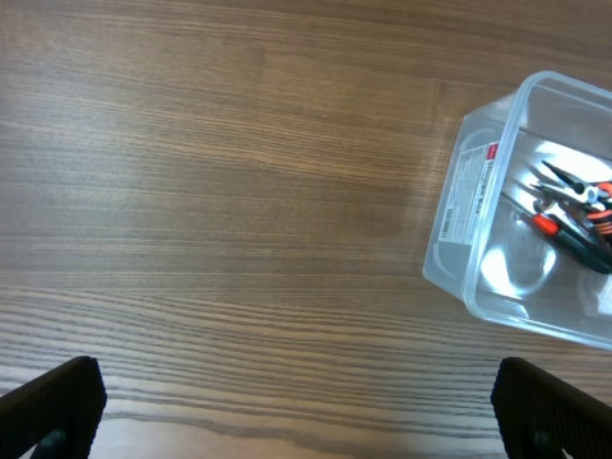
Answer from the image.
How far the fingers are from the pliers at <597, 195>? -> approx. 41.9cm
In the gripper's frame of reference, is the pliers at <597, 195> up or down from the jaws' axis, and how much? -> down by 7.1cm
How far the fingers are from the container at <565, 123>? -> approx. 39.7cm
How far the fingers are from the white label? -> approx. 28.8cm
